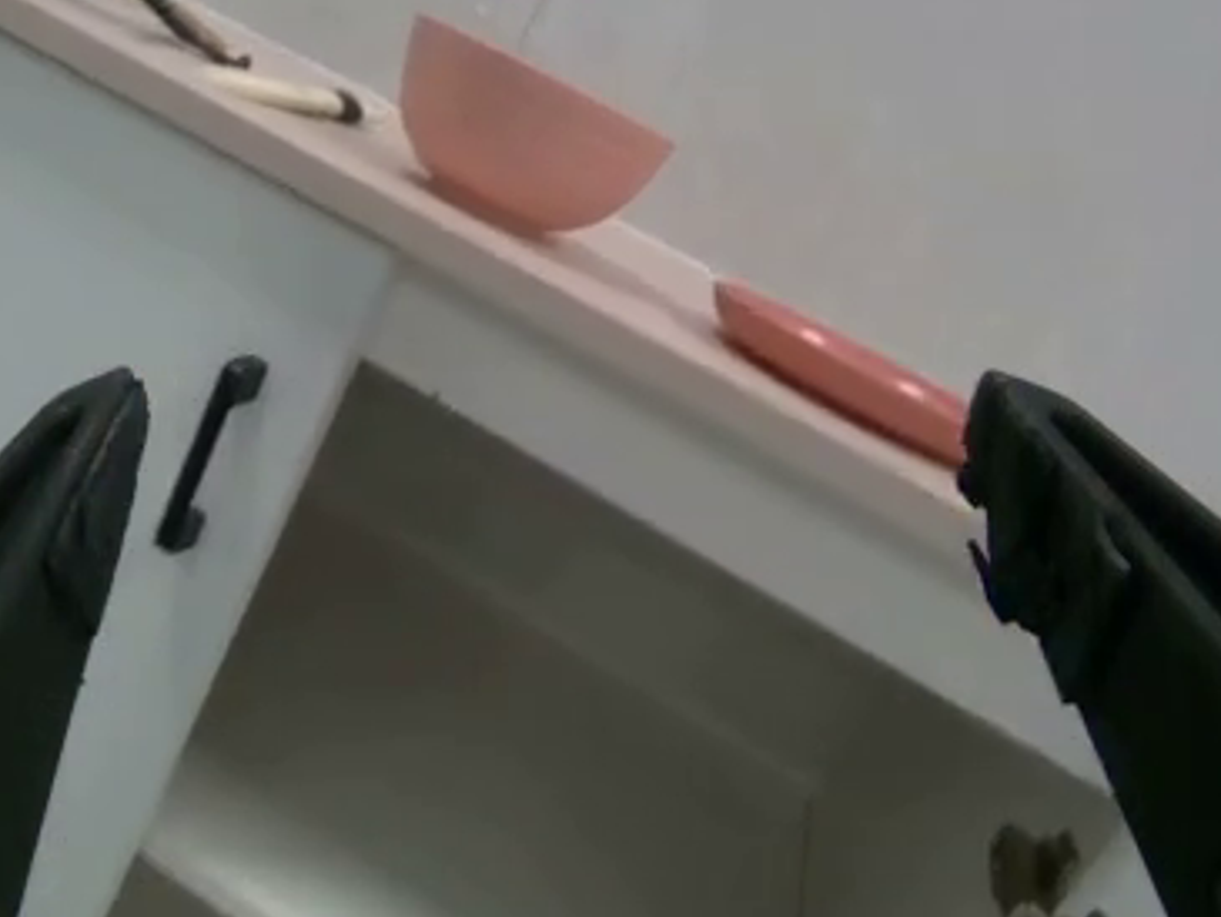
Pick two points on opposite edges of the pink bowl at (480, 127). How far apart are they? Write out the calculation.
Actual size ≈ 12.2 cm
Endpoints: (401, 85), (622, 203)
Size in the image = √((622 - 401)² + (203 - 85)²) = 251 px
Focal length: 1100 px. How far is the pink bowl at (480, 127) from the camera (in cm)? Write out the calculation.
Distance from the camera = focal length × actual size / size in the image = 1100 × 12.2 / 251 = 53.5 cm
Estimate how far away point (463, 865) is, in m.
0.65
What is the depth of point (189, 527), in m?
0.50
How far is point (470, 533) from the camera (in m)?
0.96
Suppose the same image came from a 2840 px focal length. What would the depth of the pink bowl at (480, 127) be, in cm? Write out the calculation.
Distance from the camera = focal length × actual size / size in the image = 2840 × 12.2 / 251 = 138.0 cm
